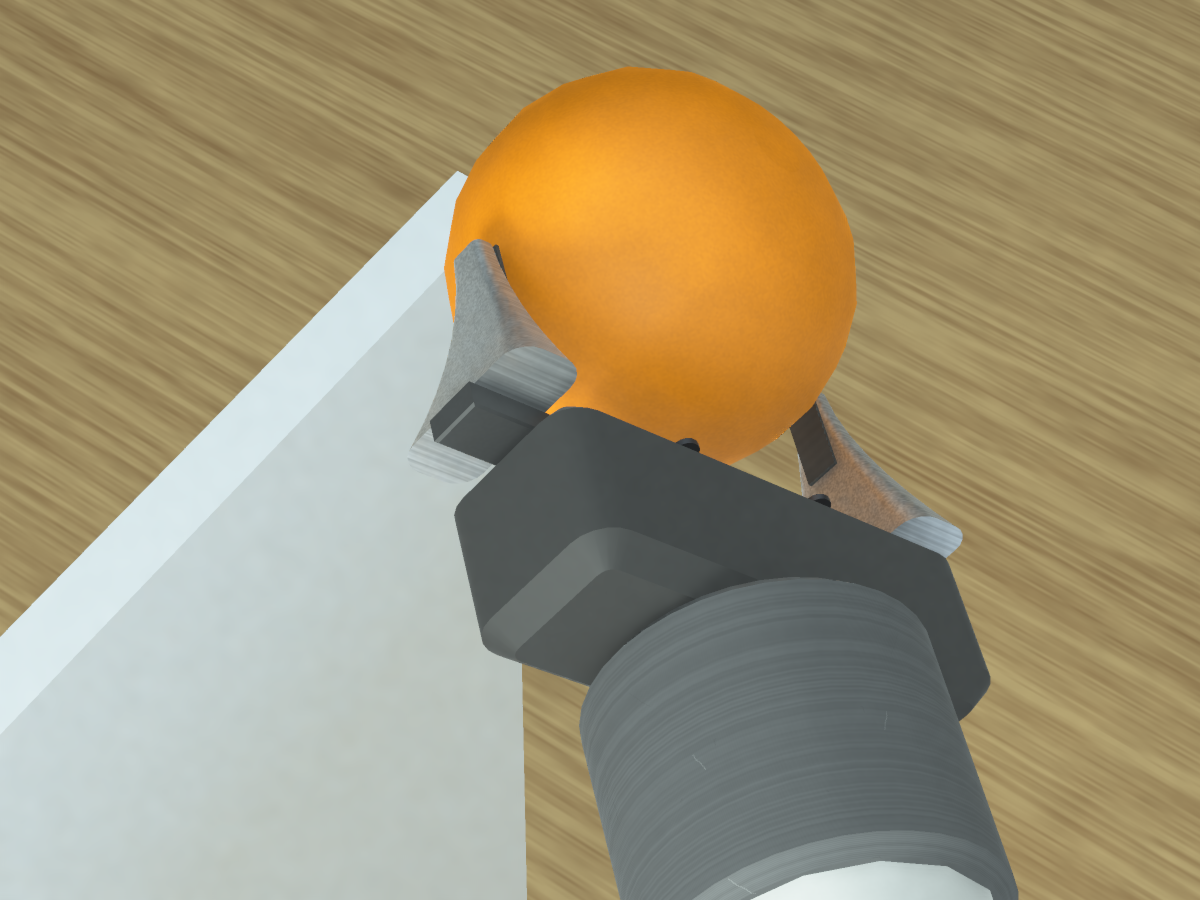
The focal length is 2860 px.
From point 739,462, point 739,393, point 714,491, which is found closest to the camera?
point 714,491

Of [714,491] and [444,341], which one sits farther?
[444,341]

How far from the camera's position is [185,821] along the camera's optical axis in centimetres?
86.2

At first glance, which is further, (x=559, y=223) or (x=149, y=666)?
(x=149, y=666)

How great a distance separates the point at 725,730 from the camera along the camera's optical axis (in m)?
0.47

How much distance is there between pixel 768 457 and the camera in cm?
176.0

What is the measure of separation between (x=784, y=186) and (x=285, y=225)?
4.404ft

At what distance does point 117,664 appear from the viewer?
0.77 metres

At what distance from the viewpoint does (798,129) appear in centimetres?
192.1

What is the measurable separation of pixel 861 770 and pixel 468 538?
0.09 meters

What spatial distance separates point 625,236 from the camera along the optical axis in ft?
1.75

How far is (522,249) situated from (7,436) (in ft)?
4.17

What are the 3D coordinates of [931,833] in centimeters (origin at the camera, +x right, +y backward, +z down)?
(5.3, -45.7, 6.1)

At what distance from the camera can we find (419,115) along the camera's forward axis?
75.78 inches

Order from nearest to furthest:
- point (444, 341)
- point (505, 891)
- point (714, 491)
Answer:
point (714, 491), point (444, 341), point (505, 891)

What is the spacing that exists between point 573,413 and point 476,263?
5.3 cm

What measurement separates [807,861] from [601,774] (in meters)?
0.05

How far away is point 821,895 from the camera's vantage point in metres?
0.45

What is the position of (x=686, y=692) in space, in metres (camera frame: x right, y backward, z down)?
(0.014, -0.477, 0.041)

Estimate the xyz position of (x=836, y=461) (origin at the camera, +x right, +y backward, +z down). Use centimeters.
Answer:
(4.8, -57.9, 0.2)

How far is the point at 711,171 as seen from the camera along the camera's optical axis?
1.773ft

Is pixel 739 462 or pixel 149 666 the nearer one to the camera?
pixel 149 666

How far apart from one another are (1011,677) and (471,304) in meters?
1.18
